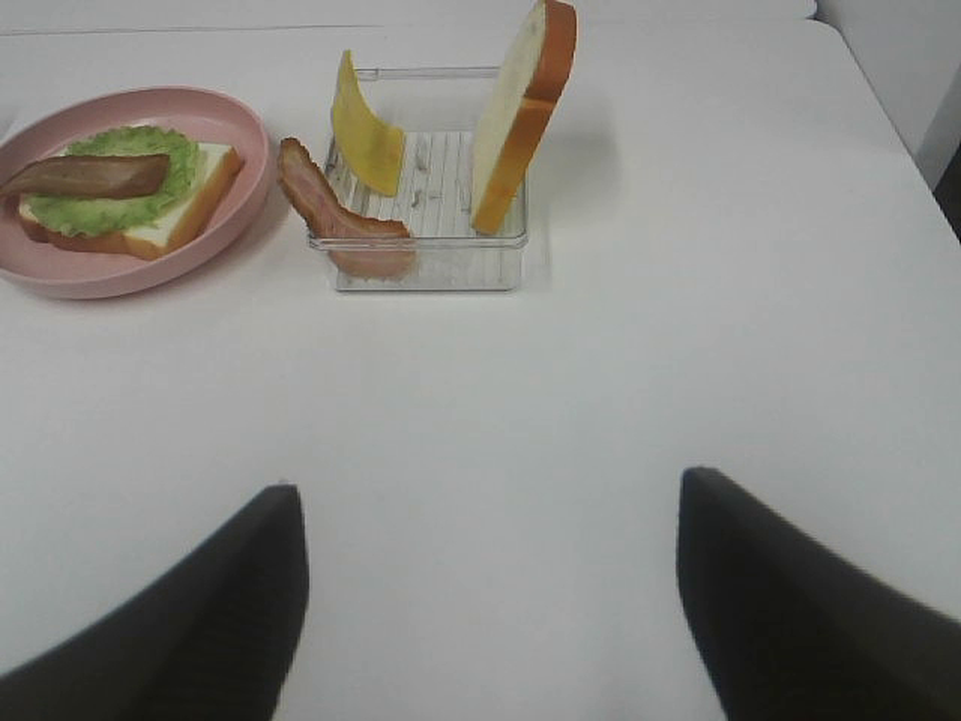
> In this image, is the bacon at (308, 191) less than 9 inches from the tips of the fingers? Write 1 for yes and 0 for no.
0
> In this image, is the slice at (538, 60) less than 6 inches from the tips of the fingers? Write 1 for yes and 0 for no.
0
